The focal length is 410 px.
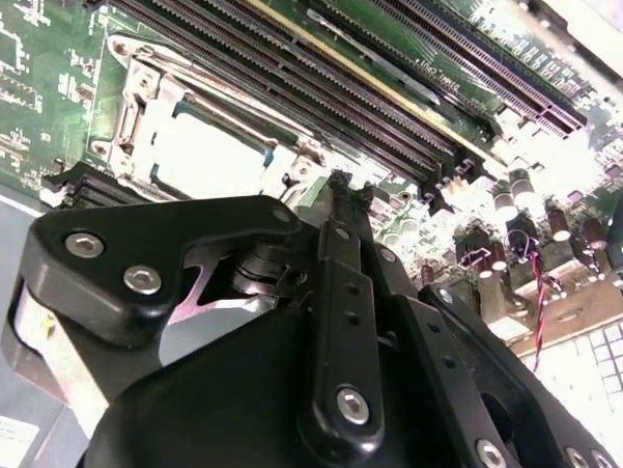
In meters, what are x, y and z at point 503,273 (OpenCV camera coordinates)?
(0.093, 0.019, 0.200)

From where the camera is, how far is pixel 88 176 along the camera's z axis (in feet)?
0.65

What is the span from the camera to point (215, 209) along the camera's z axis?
0.10 meters

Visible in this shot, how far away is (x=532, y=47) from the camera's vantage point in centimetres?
12.7

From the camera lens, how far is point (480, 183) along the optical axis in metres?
0.14

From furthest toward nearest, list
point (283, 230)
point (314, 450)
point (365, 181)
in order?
point (365, 181) > point (283, 230) > point (314, 450)

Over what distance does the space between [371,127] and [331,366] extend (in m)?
0.11

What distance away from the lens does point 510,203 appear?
16.3 cm

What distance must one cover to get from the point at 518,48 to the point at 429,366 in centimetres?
10.5

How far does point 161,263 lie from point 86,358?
21 mm

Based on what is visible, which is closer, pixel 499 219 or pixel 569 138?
pixel 569 138

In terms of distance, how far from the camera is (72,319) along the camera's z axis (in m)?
0.07

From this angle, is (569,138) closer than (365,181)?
Yes

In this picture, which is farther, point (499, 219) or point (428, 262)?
point (428, 262)

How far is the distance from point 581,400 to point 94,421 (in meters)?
0.17

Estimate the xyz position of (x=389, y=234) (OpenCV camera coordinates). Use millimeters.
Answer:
(37, 0, 195)

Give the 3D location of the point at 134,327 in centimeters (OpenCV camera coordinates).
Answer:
(-3.0, 1.6, 6.9)

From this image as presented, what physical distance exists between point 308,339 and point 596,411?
13.7 cm

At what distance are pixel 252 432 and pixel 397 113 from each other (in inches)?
4.64

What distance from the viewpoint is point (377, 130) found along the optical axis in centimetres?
15.2

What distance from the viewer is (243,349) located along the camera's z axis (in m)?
0.07

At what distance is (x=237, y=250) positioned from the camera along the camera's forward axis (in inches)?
4.04

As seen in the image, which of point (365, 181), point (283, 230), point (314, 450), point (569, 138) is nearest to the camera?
point (314, 450)
